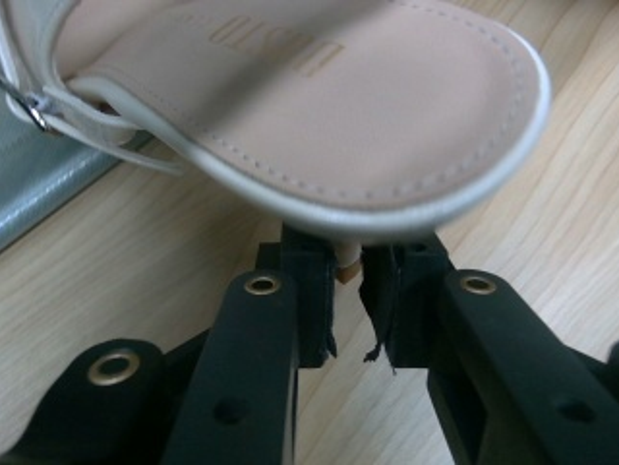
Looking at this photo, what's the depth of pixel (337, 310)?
128 millimeters
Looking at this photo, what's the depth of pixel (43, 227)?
133 millimeters
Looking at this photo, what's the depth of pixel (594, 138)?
153 millimeters
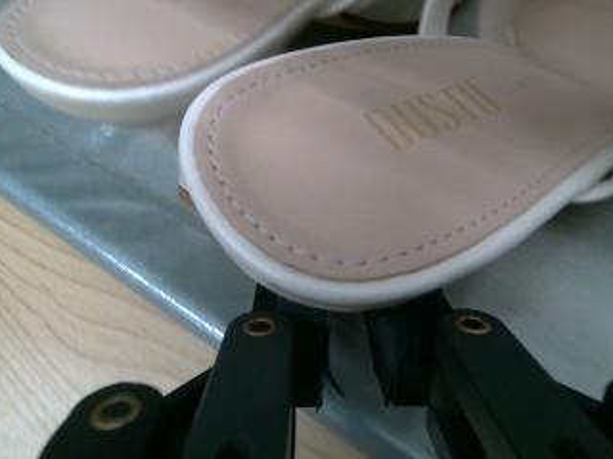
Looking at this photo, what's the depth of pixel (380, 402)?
105 millimeters
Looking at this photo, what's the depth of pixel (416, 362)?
73 millimeters
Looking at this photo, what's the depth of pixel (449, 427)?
68 millimeters
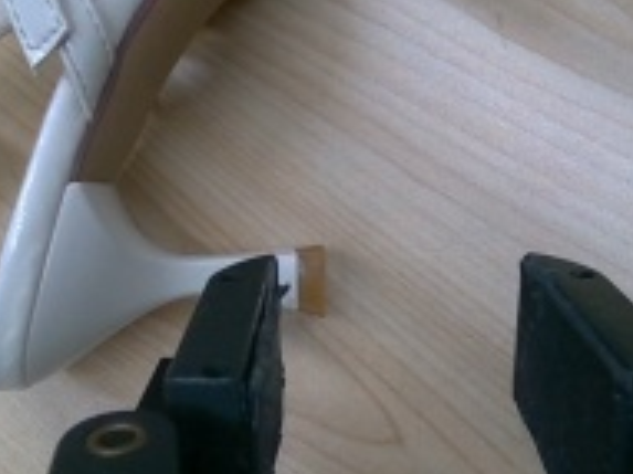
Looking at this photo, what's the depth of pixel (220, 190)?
185 millimeters
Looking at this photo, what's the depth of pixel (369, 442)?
168 millimeters
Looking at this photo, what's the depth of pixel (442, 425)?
168 millimeters
